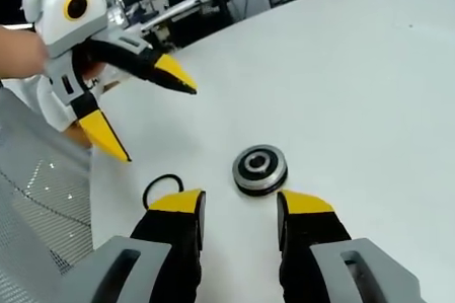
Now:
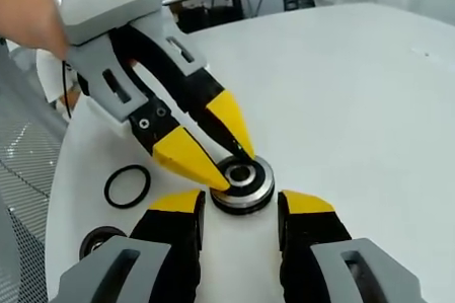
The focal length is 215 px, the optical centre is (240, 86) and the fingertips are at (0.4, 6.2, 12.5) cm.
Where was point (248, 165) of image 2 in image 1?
[263, 154]
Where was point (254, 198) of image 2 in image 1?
[271, 180]
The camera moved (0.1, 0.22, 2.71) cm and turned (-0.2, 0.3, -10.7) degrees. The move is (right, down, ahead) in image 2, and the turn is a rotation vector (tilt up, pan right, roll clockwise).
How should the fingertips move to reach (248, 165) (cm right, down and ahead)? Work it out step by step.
Same point in image 1: (263, 154)
Lens distortion: small
With the camera's turn undone = (263, 154) rotated by (0.2, -0.3, 10.7) degrees = (249, 156)
Parallax in y = 156 − 165 = -9 px, too small to triangulate
Estimated depth ≈ 13.2 cm
Right of the camera ≈ 0.5 cm
Down from the camera ≈ 5.1 cm
Offset = (right, down, depth) − fingertips = (0.5, 5.1, 13.2) − (0.4, 6.2, 12.5) = (0.1, -1.1, 0.7) cm
If I closed now, would that point be between the fingertips? maybe
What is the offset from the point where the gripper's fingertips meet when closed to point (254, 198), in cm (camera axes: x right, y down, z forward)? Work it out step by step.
Same point in image 1: (271, 180)
Lens distortion: too large to triangulate
Estimated depth ≈ 11.3 cm
Right of the camera ≈ 0.8 cm
Down from the camera ≈ 6.6 cm
Offset = (right, down, depth) − fingertips = (0.8, 6.6, 11.3) − (0.4, 6.2, 12.5) = (0.4, 0.4, -1.2) cm
If I closed now, would that point be between the fingertips? yes
